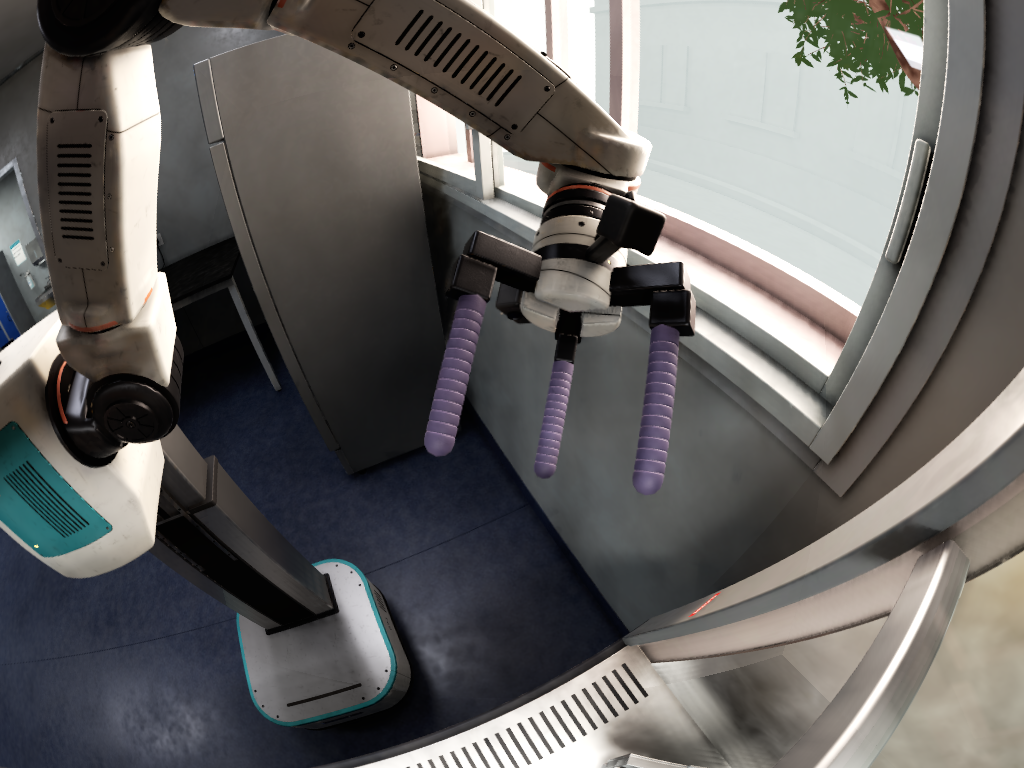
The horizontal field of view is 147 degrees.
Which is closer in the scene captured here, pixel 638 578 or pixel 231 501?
pixel 231 501

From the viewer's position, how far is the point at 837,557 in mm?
149

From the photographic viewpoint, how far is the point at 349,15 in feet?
0.475

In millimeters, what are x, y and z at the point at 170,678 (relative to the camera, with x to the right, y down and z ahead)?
(-1363, 1175, 857)

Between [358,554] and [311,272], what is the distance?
3.433 feet

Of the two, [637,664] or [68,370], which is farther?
[637,664]

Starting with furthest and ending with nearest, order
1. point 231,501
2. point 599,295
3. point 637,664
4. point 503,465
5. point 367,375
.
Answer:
point 503,465
point 367,375
point 231,501
point 637,664
point 599,295

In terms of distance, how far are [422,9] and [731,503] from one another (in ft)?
2.192

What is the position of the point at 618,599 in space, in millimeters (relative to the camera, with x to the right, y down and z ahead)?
(320, 647, 1054)

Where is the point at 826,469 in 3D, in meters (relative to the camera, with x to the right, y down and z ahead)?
(0.359, 0.098, 0.351)

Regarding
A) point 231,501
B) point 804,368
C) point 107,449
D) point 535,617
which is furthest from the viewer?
point 535,617

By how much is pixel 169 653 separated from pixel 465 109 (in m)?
2.015

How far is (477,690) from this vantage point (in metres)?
1.006

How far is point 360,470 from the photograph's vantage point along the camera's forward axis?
1653 millimetres

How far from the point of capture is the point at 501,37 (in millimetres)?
181

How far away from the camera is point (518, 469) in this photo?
152.3 centimetres

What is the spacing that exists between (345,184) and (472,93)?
97.2cm

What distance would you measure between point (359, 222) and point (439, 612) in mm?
1297

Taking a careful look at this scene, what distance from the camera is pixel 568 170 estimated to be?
0.267m

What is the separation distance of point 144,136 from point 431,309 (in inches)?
48.01

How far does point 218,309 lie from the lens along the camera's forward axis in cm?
233.0

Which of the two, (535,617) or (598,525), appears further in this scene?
(535,617)

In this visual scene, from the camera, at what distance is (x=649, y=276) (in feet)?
0.731
